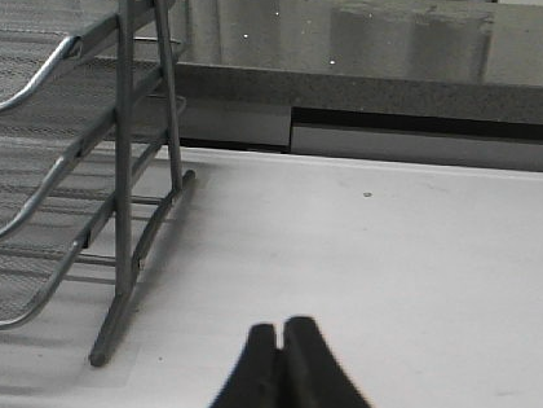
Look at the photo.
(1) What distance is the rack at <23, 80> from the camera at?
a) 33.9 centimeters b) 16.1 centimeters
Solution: a) 33.9 centimeters
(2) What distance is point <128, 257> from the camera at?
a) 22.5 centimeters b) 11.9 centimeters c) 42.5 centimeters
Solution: c) 42.5 centimeters
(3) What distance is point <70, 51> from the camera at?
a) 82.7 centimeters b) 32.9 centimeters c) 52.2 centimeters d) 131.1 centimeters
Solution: b) 32.9 centimeters
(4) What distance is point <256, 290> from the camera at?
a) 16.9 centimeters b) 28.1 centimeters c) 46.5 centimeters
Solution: c) 46.5 centimeters
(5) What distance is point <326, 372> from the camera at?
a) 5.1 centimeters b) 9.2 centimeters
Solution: b) 9.2 centimeters
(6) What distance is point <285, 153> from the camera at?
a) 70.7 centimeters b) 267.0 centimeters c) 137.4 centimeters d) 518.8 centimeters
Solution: a) 70.7 centimeters
